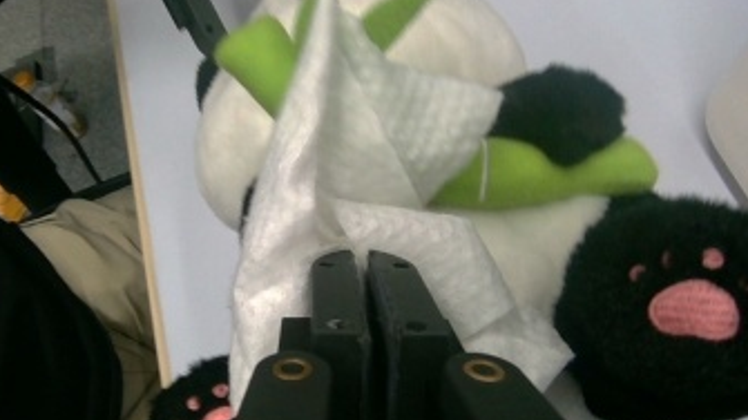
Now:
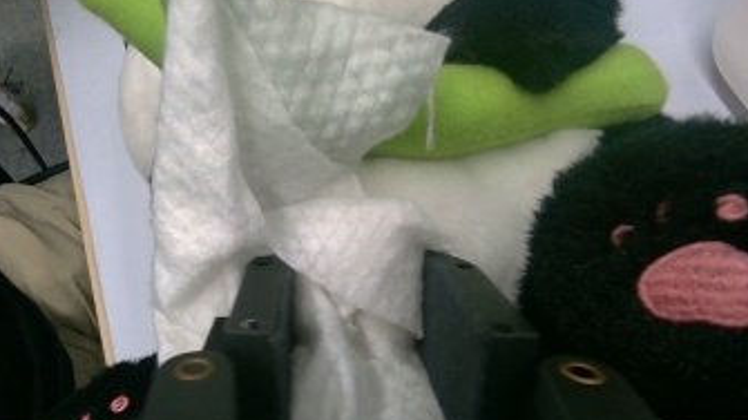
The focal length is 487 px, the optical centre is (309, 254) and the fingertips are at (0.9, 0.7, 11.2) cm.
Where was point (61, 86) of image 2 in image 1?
[127, 106]
